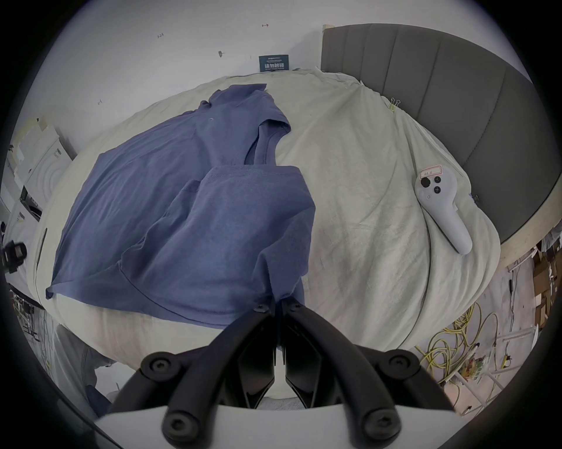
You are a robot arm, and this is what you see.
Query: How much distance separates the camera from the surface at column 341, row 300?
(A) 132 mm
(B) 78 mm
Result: A
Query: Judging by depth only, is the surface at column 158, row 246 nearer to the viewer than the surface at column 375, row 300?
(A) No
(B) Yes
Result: A
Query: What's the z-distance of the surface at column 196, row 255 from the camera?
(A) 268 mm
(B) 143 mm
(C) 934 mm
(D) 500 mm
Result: B
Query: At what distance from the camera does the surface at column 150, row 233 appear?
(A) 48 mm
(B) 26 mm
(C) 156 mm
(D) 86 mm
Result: C
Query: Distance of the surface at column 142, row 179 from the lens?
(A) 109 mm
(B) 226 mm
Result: B
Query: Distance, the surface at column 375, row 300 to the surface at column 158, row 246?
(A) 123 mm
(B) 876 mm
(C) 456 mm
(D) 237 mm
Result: D
